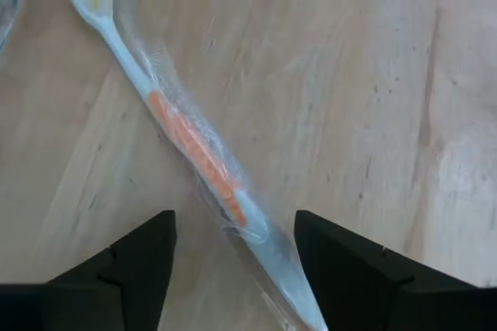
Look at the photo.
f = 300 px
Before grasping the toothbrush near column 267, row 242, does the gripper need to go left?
nope
